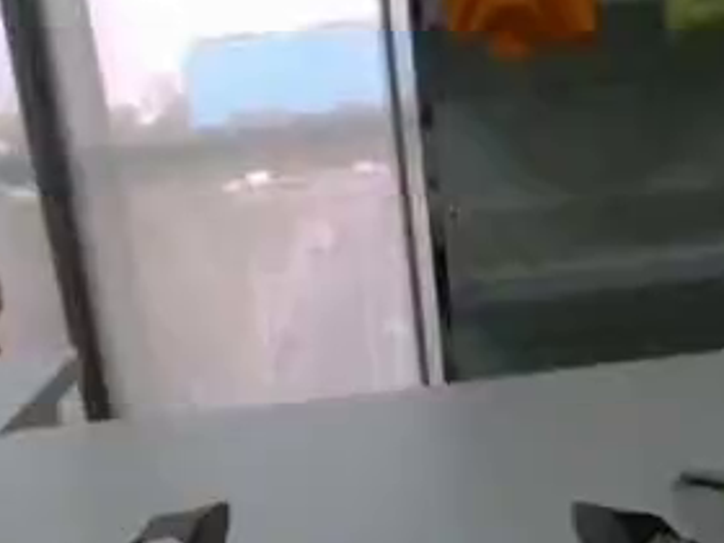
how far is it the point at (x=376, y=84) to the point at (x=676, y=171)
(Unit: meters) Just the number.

0.6

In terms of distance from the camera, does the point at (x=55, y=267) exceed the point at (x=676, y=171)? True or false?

true

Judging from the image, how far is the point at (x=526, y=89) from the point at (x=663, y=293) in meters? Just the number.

0.4

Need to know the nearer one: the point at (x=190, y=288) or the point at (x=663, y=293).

point at (x=663, y=293)

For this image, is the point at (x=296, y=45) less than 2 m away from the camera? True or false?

true

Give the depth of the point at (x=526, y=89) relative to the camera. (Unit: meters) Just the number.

1.4

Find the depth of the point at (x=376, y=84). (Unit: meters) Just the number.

1.6

